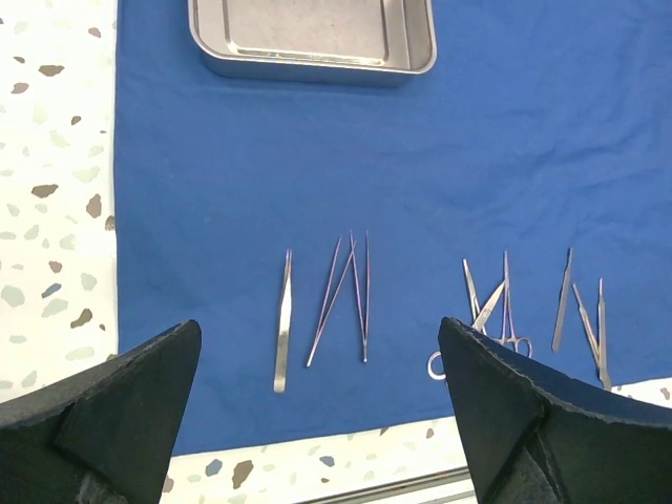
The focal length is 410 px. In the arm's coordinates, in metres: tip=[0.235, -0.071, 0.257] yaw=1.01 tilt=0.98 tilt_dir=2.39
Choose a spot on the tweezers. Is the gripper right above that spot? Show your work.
Tweezers: pixel (286, 298)
Where the gripper would land: (257, 309)
Gap right in the picture ≈ 0.026 m
Gap up in the picture ≈ 0.010 m
Picture right, in the arm's axes = (cos(yaw), sin(yaw)) = (cos(1.01), sin(1.01)) = (0.532, 0.847)
Picture up, in the arm's axes = (-sin(yaw), cos(yaw)) = (-0.847, 0.532)
Move = gap right · picture right + gap up · picture up = 0.026 · (0.532, 0.847) + 0.010 · (-0.847, 0.532) = (0.005, 0.027) m
New position = tip + move = (0.235, -0.071) + (0.005, 0.027) = (0.240, -0.044) m
Length of the move = √(0.005² + 0.027²) = 0.027 m
Lined up (within 0.02 m)? 0.027 ≥ 0.02, so no
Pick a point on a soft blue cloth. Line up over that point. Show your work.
Soft blue cloth: pixel (528, 147)
Where the gripper would land: (257, 309)
Gap right in the picture ≈ 0.317 m
Gap up in the picture ≈ 0.193 m
Picture right, in the arm's axes = (cos(yaw), sin(yaw)) = (cos(1.01), sin(1.01)) = (0.532, 0.847)
Picture up, in the arm's axes = (-sin(yaw), cos(yaw)) = (-0.847, 0.532)
Move = gap right · picture right + gap up · picture up = 0.317 · (0.532, 0.847) + 0.193 · (-0.847, 0.532) = (0.005, 0.371) m
New position = tip + move = (0.235, -0.071) + (0.005, 0.371) = (0.240, 0.300) m
Length of the move = √(0.005² + 0.371²) = 0.371 m
Lined up to begin with (within 0.02 m)? 0.371 ≥ 0.02, so no
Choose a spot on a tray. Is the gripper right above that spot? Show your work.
Tray: pixel (370, 42)
Where the gripper would land: (257, 309)
Gap right in the picture ≈ 0.113 m
Gap up in the picture ≈ 0.288 m
Picture right, in the arm's axes = (cos(yaw), sin(yaw)) = (cos(1.01), sin(1.01)) = (0.532, 0.847)
Picture up, in the arm's axes = (-sin(yaw), cos(yaw)) = (-0.847, 0.532)
Move = gap right · picture right + gap up · picture up = 0.113 · (0.532, 0.847) + 0.288 · (-0.847, 0.532) = (-0.184, 0.249) m
New position = tip + move = (0.235, -0.071) + (-0.184, 0.249) = (0.051, 0.178) m
Length of the move = √((-0.184)² + 0.249²) = 0.310 m
Lined up (within 0.02 m)? 0.310 ≥ 0.02, so no
